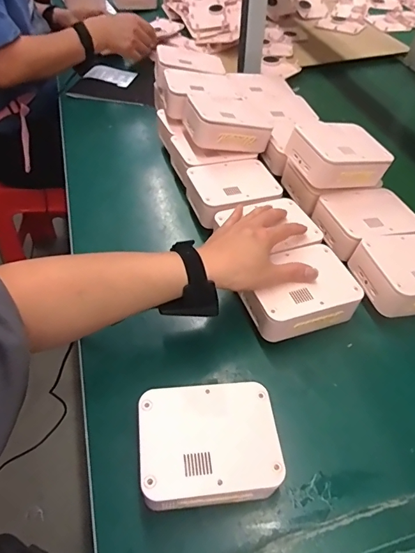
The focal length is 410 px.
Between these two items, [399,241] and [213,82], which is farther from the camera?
[213,82]

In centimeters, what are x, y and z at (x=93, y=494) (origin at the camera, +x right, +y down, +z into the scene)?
(-11.2, 21.4, 40.3)

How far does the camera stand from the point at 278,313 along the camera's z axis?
458mm

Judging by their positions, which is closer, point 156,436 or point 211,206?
point 156,436

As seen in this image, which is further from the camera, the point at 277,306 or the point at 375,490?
the point at 277,306

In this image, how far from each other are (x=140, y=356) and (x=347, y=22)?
44.62 inches

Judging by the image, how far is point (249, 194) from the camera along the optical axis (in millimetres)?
600

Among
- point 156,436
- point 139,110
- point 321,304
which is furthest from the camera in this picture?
point 139,110

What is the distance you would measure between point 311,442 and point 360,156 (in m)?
0.379

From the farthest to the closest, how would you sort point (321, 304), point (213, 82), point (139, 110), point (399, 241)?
point (139, 110), point (213, 82), point (399, 241), point (321, 304)

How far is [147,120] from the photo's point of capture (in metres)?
0.855

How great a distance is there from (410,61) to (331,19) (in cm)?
29.3

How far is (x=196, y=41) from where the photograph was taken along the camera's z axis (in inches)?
41.13

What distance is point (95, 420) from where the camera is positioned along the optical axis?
447 millimetres

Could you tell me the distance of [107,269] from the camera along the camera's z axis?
16.15 inches

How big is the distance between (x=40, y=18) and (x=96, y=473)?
1093 mm

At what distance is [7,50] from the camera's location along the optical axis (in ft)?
2.613

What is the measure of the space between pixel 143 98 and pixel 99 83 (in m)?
0.115

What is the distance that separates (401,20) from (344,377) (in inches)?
45.84

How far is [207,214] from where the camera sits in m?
0.589

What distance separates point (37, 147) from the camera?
1.039m

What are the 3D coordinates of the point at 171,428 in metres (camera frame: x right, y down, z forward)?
(-0.033, 0.140, 0.380)

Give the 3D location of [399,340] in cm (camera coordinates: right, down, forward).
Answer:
(23.0, 7.6, 49.3)
